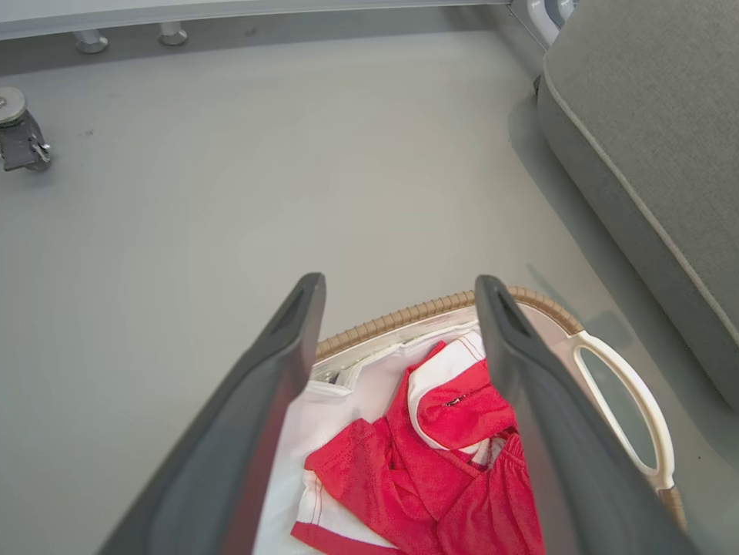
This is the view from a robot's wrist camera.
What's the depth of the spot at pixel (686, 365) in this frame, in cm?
45.5

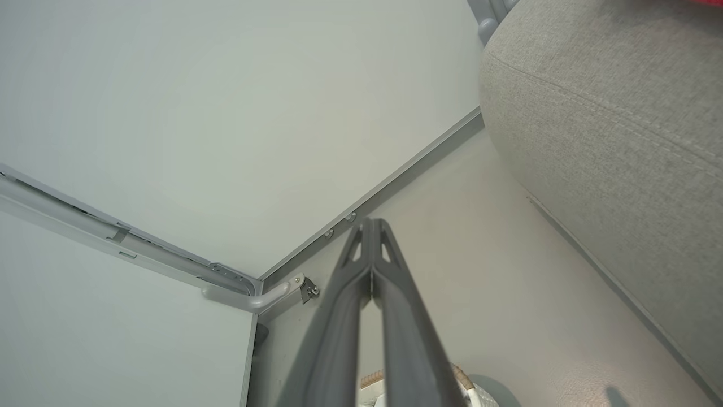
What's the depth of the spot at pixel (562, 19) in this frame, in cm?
24.0

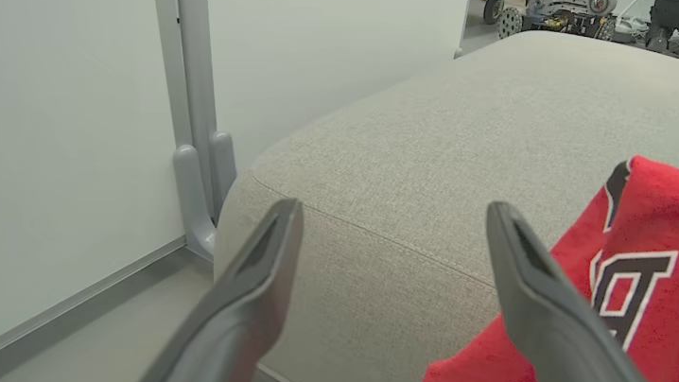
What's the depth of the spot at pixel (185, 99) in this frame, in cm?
71.7

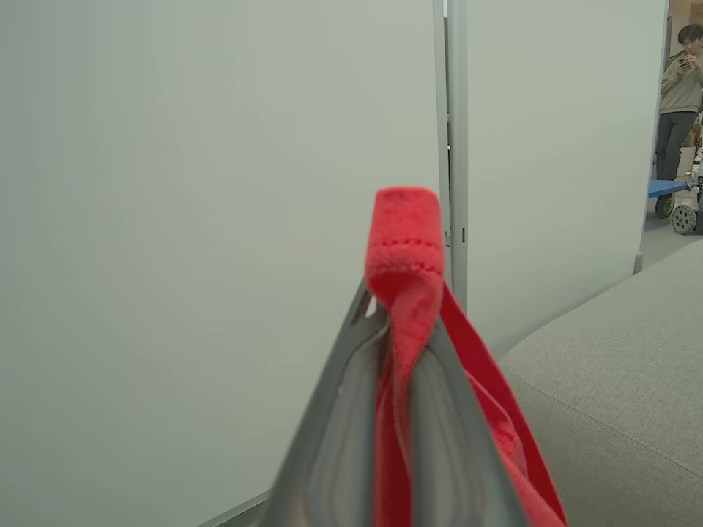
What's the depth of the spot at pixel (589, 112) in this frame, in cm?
95.3

